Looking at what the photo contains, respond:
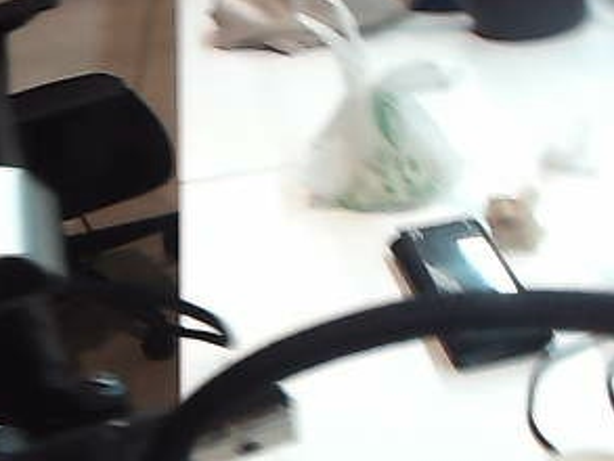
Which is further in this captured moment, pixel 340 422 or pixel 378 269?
pixel 378 269

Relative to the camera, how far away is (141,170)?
1.89 metres

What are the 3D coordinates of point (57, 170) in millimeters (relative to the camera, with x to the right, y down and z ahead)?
(-464, -111, 1743)

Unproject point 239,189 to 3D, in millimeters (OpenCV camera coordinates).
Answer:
(-74, -45, 1041)

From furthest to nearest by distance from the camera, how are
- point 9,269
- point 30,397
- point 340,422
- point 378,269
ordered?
point 378,269 > point 340,422 > point 30,397 > point 9,269

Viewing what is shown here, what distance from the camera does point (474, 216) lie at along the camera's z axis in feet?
3.09

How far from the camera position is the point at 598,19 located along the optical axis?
4.237ft

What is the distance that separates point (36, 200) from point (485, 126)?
921mm

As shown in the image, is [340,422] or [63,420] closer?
[63,420]

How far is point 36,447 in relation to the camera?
236 mm

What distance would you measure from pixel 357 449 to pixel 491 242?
0.26 metres

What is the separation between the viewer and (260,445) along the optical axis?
27.4 centimetres

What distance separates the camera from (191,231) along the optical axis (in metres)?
0.98

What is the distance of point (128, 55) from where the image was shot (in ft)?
11.08

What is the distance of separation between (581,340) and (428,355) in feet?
0.40

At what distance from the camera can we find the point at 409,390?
2.489ft

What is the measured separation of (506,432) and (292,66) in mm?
710

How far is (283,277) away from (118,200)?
105.9cm

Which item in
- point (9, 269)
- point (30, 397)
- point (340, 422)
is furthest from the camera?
point (340, 422)

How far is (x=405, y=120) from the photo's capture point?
0.95 metres

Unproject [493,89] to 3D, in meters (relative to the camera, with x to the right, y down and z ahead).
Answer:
(0.222, -0.170, 1.166)
